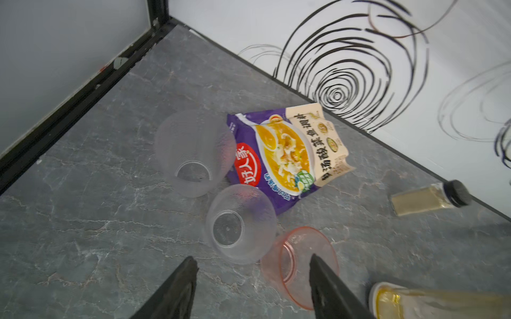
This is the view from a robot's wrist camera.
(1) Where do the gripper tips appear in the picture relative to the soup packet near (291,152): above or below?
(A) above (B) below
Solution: (B)
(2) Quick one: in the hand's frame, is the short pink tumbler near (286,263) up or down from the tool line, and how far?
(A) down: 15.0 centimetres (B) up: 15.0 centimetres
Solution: (A)
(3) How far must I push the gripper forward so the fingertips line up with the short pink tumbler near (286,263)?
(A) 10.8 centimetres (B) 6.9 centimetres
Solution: (A)
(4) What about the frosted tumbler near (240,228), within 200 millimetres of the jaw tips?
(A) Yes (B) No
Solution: (A)
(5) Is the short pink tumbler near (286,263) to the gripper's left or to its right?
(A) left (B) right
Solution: (B)
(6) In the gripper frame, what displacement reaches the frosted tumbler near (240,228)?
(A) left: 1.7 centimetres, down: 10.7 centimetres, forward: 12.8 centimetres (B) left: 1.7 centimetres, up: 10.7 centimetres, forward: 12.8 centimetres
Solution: (A)
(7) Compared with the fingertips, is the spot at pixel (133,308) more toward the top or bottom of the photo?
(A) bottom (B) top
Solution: (A)
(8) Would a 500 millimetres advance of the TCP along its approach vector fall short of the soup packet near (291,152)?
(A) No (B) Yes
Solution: (A)
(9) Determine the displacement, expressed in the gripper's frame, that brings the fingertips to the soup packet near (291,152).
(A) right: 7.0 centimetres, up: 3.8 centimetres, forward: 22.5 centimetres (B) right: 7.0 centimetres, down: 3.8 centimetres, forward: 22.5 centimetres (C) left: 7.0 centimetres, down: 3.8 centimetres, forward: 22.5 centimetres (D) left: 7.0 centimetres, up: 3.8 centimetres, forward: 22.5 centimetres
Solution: (B)
